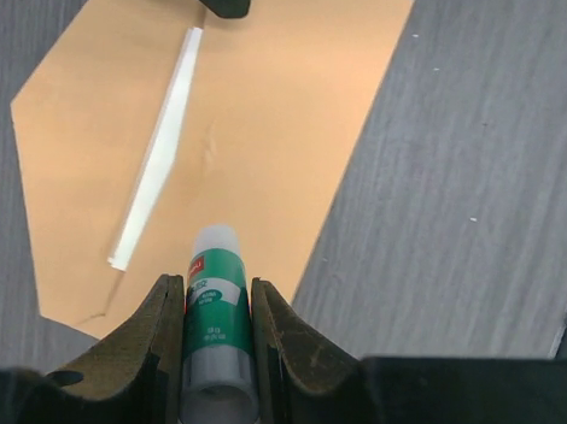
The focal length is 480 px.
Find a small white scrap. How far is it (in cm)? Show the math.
Pixel: (162, 149)
Edges: (121, 270), (201, 38)
Size in the image = sqrt((201 - 121)^2 + (270 - 38)^2) = 245 px
True size ≈ 12.7 cm
Distance = focal length * true size / size in the image = 480 * 12.7 / 245 = 24.9 cm
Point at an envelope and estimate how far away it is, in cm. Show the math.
Pixel: (288, 76)
Edges: (30, 78), (332, 199)
Size in the image = sqrt((332 - 30)^2 + (199 - 78)^2) = 325 px
True size ≈ 16.5 cm
Distance = focal length * true size / size in the image = 480 * 16.5 / 325 = 24.4 cm
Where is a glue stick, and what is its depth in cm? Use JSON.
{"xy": [218, 399], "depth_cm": 10.9}
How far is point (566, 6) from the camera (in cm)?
21.0
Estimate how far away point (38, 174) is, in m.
0.252
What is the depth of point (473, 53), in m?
0.218
